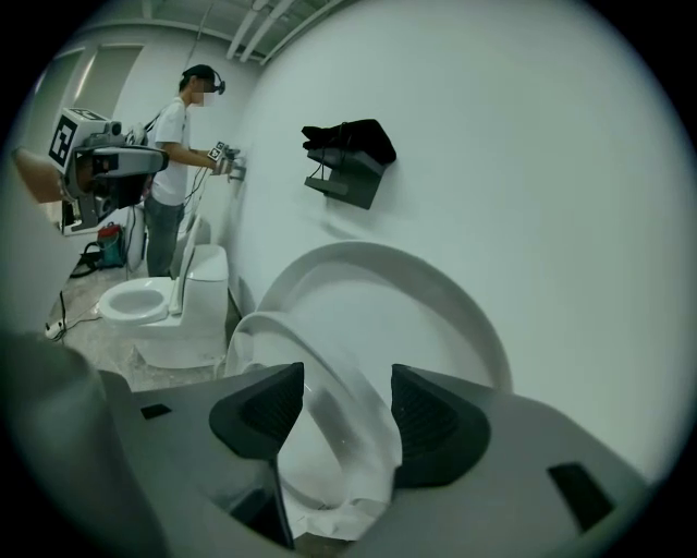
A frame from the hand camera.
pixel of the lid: (414, 300)
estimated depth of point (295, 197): 53.0 centimetres
